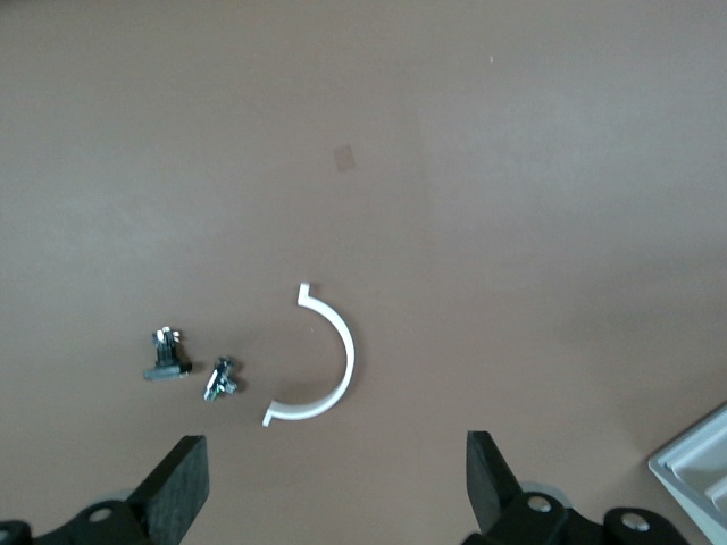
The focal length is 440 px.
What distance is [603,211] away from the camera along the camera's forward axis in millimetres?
544

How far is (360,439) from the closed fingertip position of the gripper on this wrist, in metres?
0.45

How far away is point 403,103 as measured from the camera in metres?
0.54

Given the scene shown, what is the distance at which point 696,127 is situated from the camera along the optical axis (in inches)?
20.85

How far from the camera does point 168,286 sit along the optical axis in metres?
0.58

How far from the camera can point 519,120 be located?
53.7 centimetres

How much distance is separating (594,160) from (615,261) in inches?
5.06

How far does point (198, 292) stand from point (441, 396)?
0.35 meters

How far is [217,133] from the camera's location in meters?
0.55

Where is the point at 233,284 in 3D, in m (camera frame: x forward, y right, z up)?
(0.572, -0.174, -0.009)

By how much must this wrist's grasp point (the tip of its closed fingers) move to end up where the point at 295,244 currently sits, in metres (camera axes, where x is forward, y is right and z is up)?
(0.400, -0.081, 0.104)

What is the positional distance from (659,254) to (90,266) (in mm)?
733

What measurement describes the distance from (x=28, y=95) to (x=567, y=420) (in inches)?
31.94

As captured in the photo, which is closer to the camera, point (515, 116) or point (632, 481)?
point (515, 116)

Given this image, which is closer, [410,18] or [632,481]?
[410,18]

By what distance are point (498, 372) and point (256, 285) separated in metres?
0.33

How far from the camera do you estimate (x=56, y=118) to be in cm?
55.9

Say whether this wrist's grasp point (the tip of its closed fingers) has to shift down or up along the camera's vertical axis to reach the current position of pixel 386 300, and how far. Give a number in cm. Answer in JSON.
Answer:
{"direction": "up", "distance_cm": 3.3}

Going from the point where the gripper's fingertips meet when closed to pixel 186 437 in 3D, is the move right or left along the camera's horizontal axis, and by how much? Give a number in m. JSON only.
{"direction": "left", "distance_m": 0.050}

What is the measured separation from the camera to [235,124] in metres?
0.55

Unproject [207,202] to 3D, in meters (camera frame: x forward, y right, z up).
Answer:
(0.563, -0.205, 0.096)

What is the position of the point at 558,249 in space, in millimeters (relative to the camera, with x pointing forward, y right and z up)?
(551, 240, 36)

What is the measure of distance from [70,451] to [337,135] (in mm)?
564

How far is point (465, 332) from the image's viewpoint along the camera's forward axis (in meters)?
0.57
